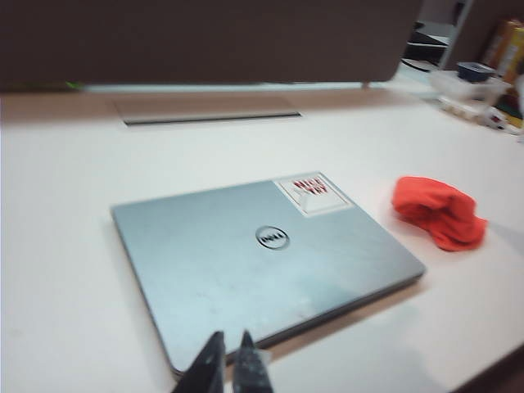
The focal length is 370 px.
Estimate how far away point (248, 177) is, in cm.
59.3
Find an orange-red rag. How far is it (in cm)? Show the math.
Location: (430, 204)
Endpoints: (425, 229), (457, 190)
Size in the image = sqrt((457 - 425)**2 + (229 - 190)**2) = 50 px
Actual size ~ 7.2 cm
Depth = focal length * actual size / size in the image = 370 * 7.2 / 50 = 53.3 cm
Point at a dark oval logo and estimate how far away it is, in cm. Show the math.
Location: (272, 237)
Endpoints: (256, 232), (288, 243)
Size in the image = sqrt((288 - 256)**2 + (243 - 232)**2) = 34 px
Actual size ~ 4.1 cm
Depth = focal length * actual size / size in the image = 370 * 4.1 / 34 = 44.6 cm
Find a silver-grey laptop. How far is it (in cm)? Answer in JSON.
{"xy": [270, 258], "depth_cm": 42.9}
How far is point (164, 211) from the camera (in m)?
0.462
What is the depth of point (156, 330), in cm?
34.0
